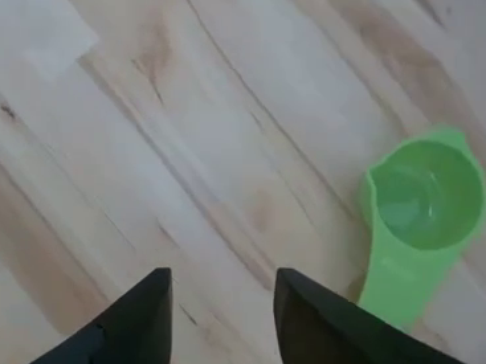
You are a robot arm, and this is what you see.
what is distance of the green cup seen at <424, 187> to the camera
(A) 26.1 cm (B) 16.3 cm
A

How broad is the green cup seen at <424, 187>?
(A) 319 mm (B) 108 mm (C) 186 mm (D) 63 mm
D

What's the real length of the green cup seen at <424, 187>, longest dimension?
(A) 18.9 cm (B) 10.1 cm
B

